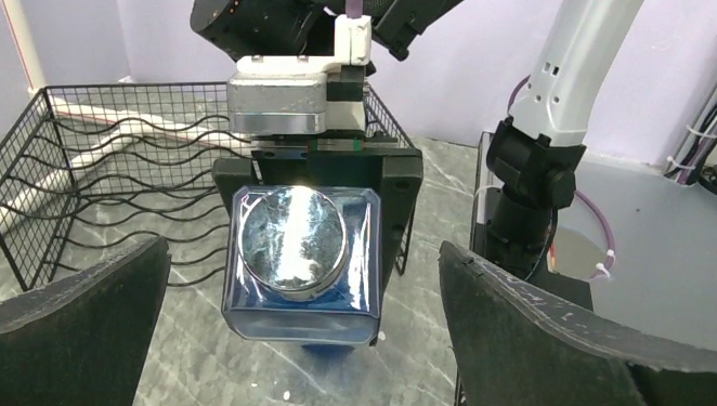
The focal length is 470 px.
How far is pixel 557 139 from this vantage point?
462 millimetres

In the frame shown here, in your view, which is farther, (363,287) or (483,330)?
(363,287)

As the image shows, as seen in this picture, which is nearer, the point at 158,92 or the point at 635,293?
the point at 635,293

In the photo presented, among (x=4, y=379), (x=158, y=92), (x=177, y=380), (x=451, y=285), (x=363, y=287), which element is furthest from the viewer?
(x=158, y=92)

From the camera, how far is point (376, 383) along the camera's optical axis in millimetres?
404

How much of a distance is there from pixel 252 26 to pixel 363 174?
0.108 metres

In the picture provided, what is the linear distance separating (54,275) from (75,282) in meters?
0.442

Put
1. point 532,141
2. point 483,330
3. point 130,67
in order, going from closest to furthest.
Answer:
point 483,330, point 532,141, point 130,67

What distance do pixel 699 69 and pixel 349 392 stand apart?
26.70 inches

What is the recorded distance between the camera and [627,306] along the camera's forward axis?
1.675 feet

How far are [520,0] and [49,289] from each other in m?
0.748

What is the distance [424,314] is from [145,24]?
2.505 ft

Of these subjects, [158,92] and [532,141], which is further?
[158,92]

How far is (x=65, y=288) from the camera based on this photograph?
0.094 metres

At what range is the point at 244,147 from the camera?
26.75 inches

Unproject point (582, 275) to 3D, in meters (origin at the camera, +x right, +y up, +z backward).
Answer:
(0.249, -0.081, -0.543)

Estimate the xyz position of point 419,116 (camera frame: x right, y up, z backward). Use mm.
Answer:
(107, 154, -838)

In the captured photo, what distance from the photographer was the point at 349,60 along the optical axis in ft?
0.647

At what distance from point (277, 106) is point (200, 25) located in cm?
11.2

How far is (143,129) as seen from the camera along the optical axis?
0.691 metres

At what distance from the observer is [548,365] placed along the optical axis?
8.0cm

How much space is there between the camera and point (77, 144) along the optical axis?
66.6cm

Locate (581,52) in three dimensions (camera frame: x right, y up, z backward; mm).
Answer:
(198, 134, -429)
